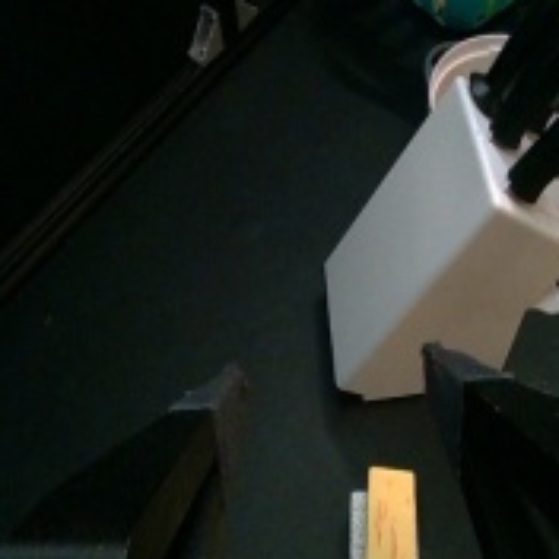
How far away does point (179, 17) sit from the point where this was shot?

40.4cm

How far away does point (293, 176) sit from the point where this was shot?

36.9cm

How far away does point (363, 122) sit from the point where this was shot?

38.5cm

